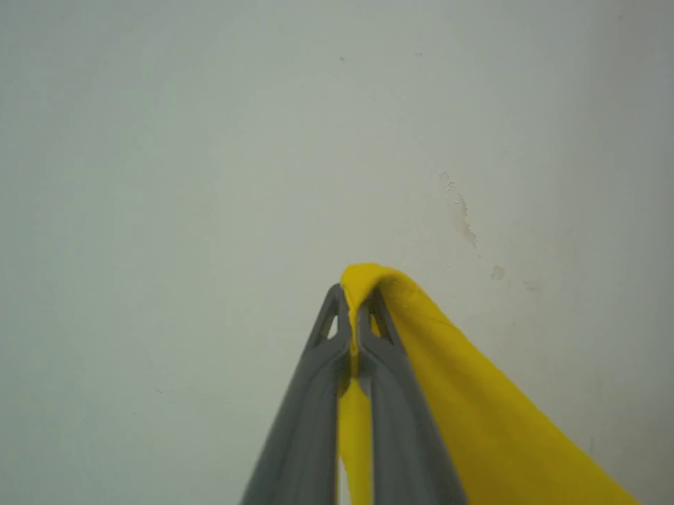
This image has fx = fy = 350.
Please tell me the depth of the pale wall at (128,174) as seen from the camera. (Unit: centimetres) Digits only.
35.3
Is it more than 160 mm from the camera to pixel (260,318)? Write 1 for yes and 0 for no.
1
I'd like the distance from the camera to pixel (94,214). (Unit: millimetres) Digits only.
353
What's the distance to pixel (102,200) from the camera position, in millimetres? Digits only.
353
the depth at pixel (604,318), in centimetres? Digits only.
36.4
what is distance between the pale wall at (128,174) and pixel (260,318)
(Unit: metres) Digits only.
0.192
